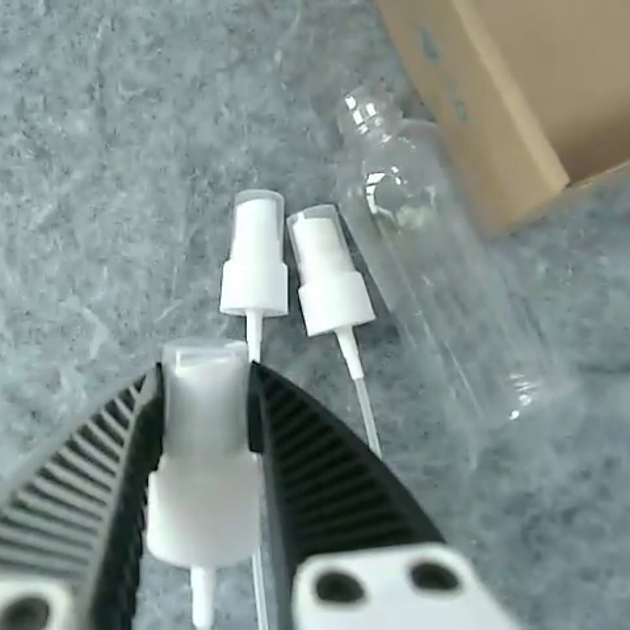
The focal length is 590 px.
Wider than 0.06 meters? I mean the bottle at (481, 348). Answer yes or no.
No
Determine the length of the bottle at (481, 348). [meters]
0.137 meters
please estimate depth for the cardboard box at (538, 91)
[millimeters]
227 millimeters
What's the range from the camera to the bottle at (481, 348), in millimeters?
212 millimeters
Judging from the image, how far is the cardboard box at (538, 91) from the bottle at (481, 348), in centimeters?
10.3 centimeters
